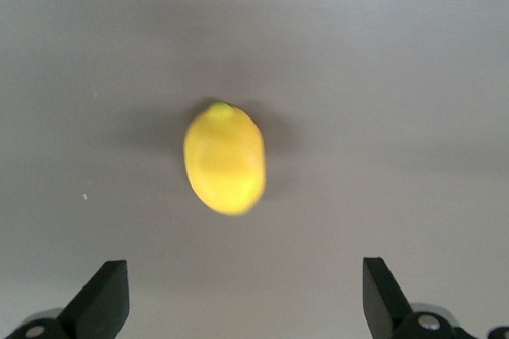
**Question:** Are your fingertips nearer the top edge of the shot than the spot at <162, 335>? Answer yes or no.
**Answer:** Yes

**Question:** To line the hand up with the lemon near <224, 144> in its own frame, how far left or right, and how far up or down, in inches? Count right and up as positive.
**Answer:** [-0.9, 1.1]

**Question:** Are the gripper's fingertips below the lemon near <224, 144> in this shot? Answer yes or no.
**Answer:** Yes

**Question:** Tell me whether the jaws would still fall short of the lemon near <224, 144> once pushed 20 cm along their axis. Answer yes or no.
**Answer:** No

